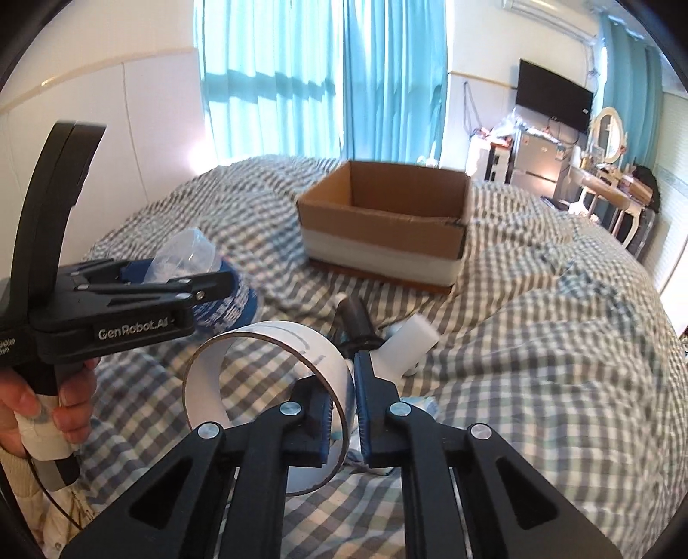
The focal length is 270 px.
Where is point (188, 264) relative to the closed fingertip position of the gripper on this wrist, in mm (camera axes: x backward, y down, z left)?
(-24, -53, 103)

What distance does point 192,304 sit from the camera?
11.1 cm

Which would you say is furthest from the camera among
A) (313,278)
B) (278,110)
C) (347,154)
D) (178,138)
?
(347,154)

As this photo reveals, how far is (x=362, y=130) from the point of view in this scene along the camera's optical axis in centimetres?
214.5

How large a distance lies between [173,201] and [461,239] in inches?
29.37

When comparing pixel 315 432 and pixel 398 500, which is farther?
pixel 398 500

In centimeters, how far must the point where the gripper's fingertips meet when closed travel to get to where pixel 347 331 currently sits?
11.5

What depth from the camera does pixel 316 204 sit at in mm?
318

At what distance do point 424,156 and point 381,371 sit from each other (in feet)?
7.978

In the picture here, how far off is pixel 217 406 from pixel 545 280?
0.442 m

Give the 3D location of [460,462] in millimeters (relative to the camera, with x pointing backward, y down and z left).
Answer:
(-60, 51, -34)

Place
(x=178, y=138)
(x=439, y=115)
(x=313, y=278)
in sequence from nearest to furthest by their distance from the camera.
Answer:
(x=313, y=278)
(x=178, y=138)
(x=439, y=115)

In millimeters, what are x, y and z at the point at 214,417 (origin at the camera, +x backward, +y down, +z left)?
(-113, 66, 66)

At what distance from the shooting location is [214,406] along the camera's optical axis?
115mm

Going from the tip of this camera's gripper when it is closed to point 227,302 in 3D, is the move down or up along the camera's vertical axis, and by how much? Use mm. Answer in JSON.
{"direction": "up", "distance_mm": 28}

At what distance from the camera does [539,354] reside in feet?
0.637

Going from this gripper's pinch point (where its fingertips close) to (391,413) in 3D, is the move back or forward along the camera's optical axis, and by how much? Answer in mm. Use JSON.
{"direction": "back", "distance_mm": 54}

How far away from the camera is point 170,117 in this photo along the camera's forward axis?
2.038 ft

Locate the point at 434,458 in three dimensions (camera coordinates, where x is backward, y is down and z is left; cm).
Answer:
(-5.4, 4.2, -2.3)

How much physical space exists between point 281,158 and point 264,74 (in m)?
0.821

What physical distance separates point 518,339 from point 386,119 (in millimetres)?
2379

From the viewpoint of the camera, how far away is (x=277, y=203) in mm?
483

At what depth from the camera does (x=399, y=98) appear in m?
1.847

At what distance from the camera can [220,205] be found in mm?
441

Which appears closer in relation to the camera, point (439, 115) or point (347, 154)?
point (439, 115)

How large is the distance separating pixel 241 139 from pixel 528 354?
1.414 m
